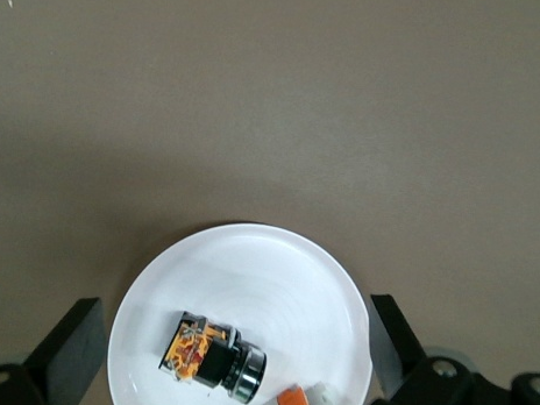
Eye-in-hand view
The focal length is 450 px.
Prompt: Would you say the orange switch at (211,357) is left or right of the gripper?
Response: left

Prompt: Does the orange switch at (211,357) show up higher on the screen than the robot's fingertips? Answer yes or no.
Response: no

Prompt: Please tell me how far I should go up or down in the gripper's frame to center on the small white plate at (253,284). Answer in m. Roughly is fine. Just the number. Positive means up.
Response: -0.06

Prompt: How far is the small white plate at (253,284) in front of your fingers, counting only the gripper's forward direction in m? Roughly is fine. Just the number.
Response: 0.16

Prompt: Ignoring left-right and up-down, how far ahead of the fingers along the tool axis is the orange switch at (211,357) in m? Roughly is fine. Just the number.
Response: 0.12

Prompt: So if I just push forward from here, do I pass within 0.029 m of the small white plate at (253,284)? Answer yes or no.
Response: no

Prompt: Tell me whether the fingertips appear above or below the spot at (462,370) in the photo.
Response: above

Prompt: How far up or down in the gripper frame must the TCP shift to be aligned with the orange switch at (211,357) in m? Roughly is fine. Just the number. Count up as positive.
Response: -0.10

